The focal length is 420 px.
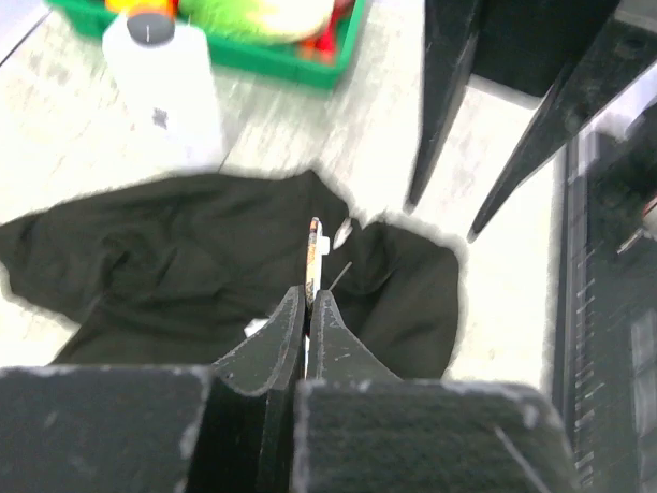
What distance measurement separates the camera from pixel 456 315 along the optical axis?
0.429 metres

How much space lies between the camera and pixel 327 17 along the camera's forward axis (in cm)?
51.7

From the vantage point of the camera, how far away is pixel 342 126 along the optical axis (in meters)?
0.540

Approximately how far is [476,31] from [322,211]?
30.7 cm

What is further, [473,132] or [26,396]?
[473,132]

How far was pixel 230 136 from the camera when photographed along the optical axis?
511 mm

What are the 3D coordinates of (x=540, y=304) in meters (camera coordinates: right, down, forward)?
(0.236, 0.065, 0.464)

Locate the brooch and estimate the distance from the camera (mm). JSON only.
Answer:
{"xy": [314, 242], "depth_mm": 145}

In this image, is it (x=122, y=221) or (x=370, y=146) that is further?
(x=370, y=146)

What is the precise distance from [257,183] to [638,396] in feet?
1.514

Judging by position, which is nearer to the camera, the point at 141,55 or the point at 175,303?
the point at 141,55

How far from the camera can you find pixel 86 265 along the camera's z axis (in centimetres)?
40.2

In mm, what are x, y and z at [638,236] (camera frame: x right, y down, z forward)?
(384, -12, 514)

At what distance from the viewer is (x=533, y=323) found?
45.4 centimetres

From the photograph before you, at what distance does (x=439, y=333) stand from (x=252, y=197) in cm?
24.2

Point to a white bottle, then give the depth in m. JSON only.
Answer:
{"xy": [165, 87], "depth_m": 0.351}

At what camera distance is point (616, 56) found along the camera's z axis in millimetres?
142

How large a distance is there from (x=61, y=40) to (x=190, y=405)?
672mm

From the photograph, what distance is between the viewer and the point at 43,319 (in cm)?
39.4
